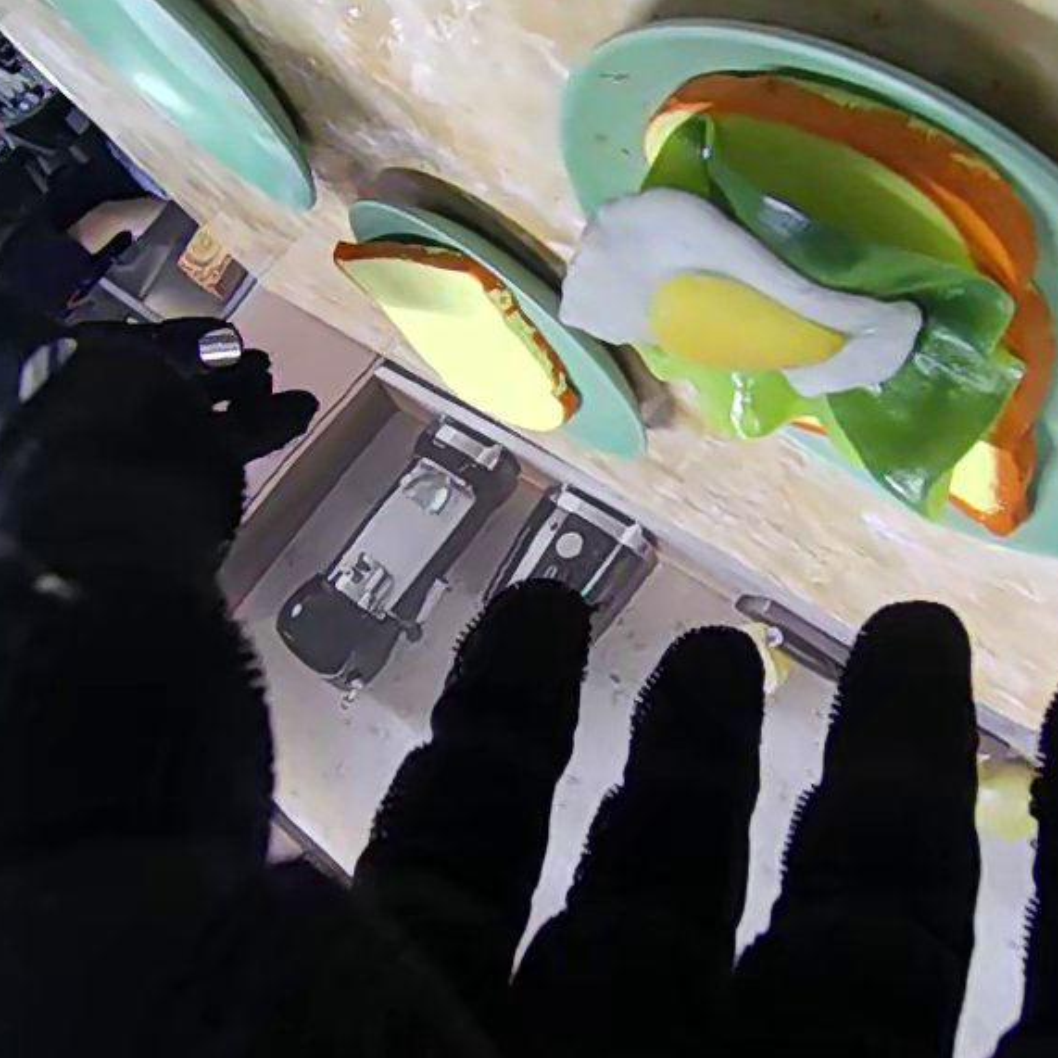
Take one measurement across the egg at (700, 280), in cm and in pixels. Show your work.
True span ≈ 7.7 cm
Opposite edges: (578, 248), (916, 339)
Span in the image = √((916 − 578)² + (339 − 248)²) = 350 px
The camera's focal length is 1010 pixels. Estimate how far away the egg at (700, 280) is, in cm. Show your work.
Distance from the camera = focal length × true span ÷ span in the image = 1010 × 7.7 ÷ 350 = 22.2 cm
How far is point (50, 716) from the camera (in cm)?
6.8
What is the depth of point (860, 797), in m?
0.118
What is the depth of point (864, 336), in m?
0.220
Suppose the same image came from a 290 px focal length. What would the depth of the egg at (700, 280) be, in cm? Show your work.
Distance from the camera = focal length × true span ÷ span in the image = 290 × 7.7 ÷ 350 = 6.4 cm
